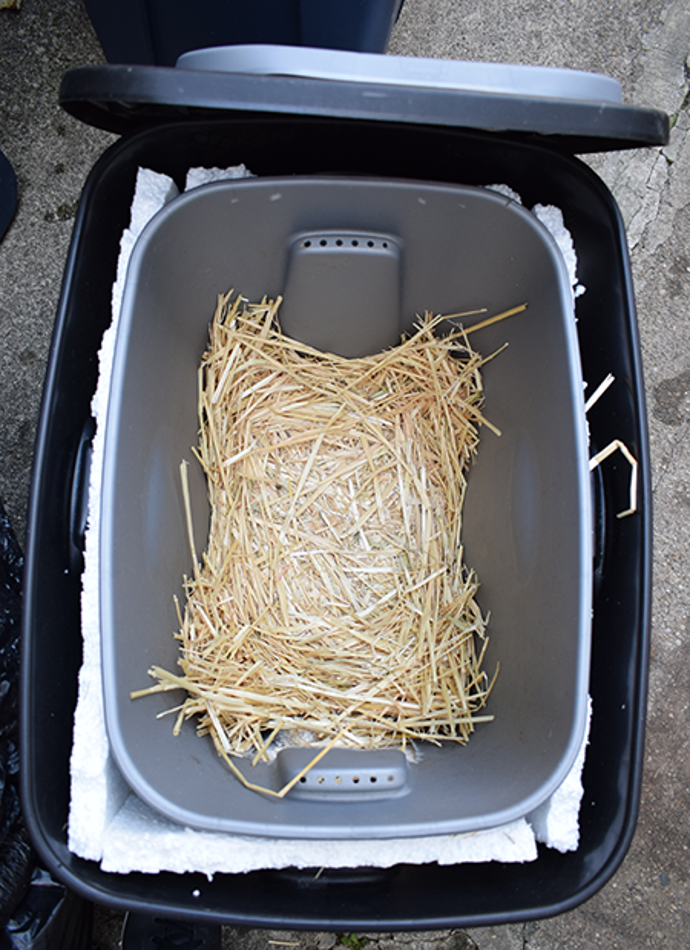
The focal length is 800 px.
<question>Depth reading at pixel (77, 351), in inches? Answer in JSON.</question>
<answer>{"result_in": 28}</answer>
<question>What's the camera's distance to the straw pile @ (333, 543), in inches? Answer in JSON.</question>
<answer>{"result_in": 34}</answer>
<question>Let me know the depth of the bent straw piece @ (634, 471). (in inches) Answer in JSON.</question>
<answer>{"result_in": 28}</answer>
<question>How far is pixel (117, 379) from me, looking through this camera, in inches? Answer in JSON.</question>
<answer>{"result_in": 27}</answer>
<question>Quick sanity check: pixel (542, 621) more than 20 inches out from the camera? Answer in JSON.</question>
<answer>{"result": true}</answer>
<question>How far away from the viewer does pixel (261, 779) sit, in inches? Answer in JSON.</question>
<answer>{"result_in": 29}</answer>
